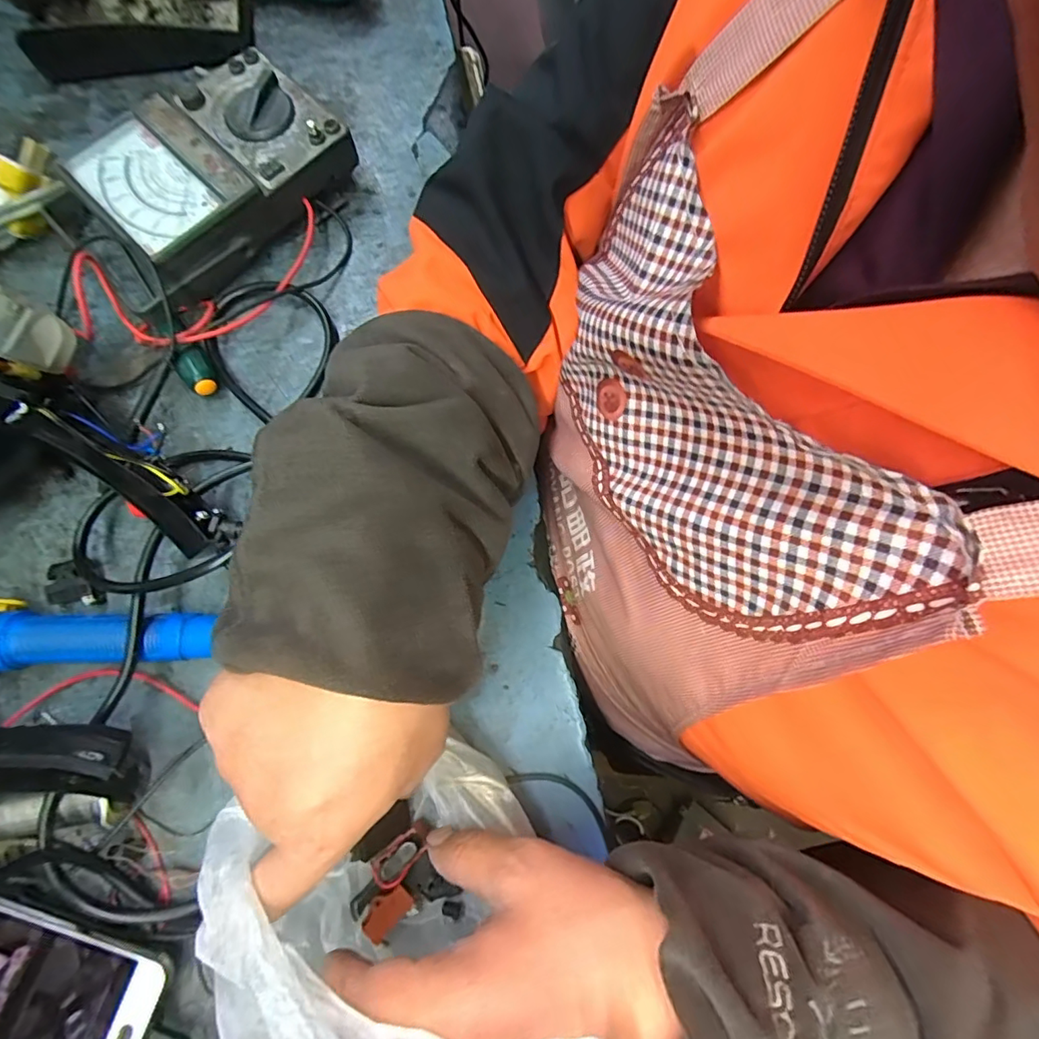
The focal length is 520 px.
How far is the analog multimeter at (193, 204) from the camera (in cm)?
36.6
